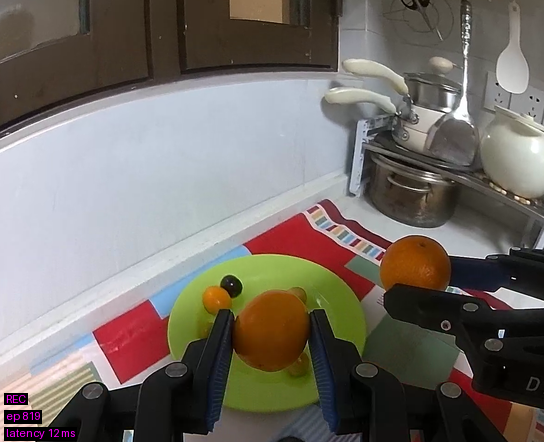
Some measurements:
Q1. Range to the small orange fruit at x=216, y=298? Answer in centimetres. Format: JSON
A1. {"estimate_cm": 31}

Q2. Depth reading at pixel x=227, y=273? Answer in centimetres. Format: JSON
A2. {"estimate_cm": 36}

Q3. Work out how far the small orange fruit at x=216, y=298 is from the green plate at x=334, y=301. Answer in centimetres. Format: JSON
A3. {"estimate_cm": 14}

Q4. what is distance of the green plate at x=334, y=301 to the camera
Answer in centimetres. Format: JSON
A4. {"estimate_cm": 33}

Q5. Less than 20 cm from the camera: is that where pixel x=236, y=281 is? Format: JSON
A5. {"estimate": false}

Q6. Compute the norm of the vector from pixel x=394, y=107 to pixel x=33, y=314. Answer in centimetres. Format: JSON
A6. {"estimate_cm": 61}

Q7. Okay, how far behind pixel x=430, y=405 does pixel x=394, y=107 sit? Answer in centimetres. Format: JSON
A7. {"estimate_cm": 38}

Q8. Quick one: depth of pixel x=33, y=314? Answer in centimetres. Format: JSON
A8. {"estimate_cm": 23}

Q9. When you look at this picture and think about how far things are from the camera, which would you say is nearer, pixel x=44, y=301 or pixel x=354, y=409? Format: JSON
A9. {"estimate": "pixel x=354, y=409"}

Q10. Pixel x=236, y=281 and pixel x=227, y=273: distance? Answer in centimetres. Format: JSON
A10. {"estimate_cm": 3}

